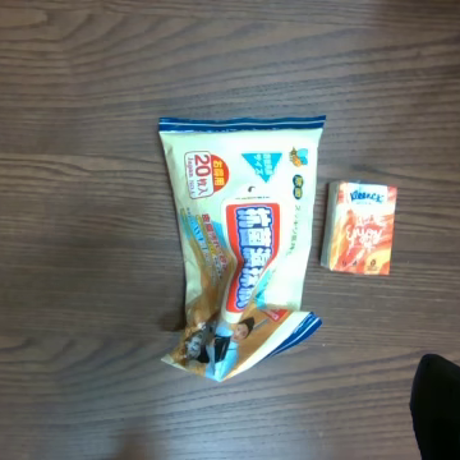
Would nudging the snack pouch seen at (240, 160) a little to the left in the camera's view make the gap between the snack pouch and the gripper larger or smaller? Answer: Smaller.
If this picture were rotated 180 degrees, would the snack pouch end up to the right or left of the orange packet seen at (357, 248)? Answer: Right.
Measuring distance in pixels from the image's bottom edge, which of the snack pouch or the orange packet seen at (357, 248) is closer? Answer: The orange packet.
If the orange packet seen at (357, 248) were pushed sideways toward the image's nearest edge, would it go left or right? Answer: Right.
